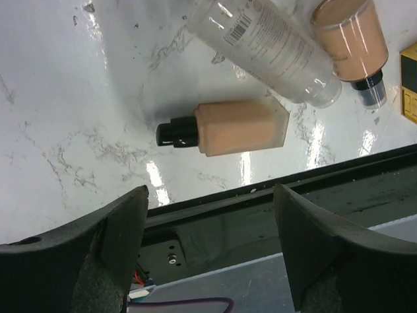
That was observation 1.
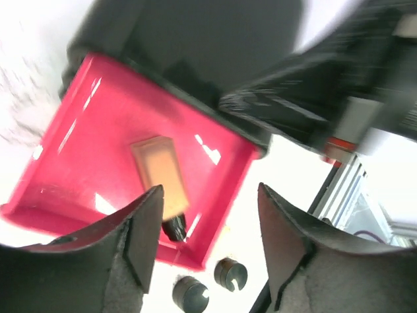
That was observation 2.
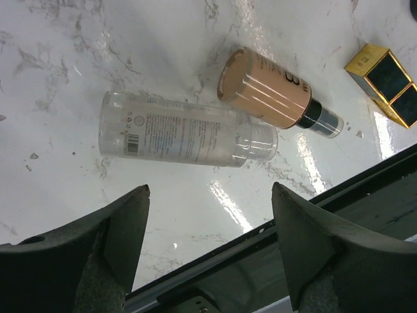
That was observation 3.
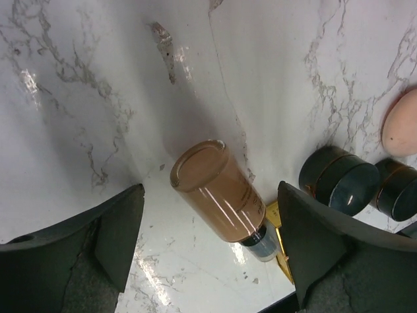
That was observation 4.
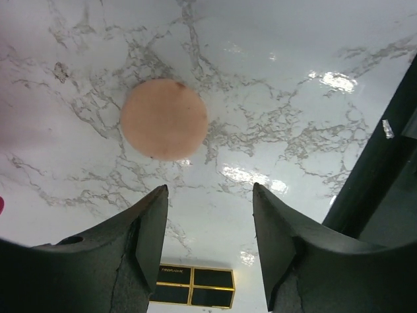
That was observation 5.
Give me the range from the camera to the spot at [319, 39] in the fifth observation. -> 172 mm
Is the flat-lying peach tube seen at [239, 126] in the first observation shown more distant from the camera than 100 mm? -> yes
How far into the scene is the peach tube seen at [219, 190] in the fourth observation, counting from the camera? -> 129 mm
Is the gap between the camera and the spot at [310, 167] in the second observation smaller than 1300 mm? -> yes
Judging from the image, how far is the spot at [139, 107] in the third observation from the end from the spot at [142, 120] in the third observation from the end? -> 9 mm
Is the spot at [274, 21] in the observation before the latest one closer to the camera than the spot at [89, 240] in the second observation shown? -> no
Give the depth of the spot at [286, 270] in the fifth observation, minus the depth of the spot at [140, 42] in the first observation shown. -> -88 mm
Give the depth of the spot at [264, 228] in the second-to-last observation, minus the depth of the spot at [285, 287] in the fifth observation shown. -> 79 mm
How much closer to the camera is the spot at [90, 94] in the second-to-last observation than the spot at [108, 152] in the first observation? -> 94 mm
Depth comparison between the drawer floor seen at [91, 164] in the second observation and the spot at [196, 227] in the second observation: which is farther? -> the spot at [196, 227] in the second observation
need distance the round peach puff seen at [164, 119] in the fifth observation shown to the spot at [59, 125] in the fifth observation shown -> 81 mm
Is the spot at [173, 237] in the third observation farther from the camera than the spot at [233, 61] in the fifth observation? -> yes
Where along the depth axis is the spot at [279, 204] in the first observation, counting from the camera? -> 136 mm
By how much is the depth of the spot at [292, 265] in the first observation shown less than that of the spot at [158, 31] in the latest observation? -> 56 mm
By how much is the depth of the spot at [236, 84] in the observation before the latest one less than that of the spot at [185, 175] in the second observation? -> 120 mm
